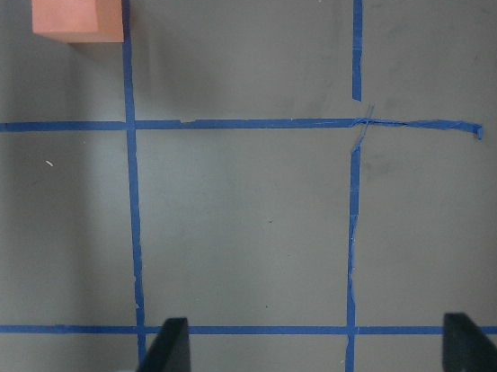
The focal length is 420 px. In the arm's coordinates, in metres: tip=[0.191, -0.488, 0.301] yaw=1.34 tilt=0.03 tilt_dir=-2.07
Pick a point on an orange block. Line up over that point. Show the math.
Orange block: at (77, 9)
Where the gripper would land: (303, 202)
Gap right in the picture ≈ -0.206 m
Gap up in the picture ≈ 0.195 m
Picture right, in the arm's axes = (cos(yaw), sin(yaw)) = (cos(1.34), sin(1.34)) = (0.229, 0.973)
Picture up, in the arm's axes = (-sin(yaw), cos(yaw)) = (-0.973, 0.229)
Move = gap right · picture right + gap up · picture up = -0.206 · (0.229, 0.973) + 0.195 · (-0.973, 0.229) = (-0.237, -0.156) m
Goal = tip + move = (0.191, -0.488) + (-0.237, -0.156) = (-0.046, -0.644) m
Length of the move = √((-0.237)² + (-0.156)²) = 0.284 m
Lined up before moving (within 0.02 m)? 0.284 ≥ 0.02, so no
